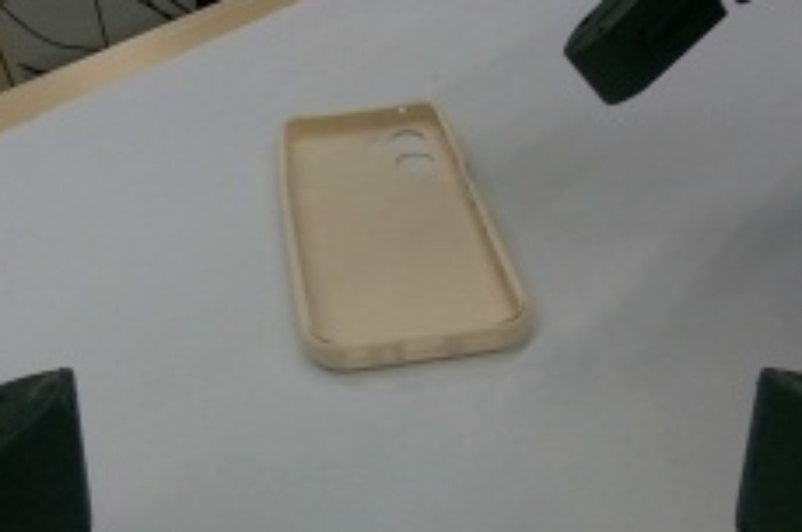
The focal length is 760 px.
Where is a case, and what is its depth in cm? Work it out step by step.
Location: (404, 243)
Endpoints: (290, 249), (491, 222)
Span in pixels = sqrt((491 - 290)^2 + (249 - 222)^2) = 203 px
Physical span: about 8.5 cm
Distance from the camera = focal length * physical span / span in pixels = 760 * 8.5 / 203 = 31.8 cm
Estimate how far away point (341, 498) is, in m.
0.226
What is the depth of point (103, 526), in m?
0.223
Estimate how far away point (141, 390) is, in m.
0.264
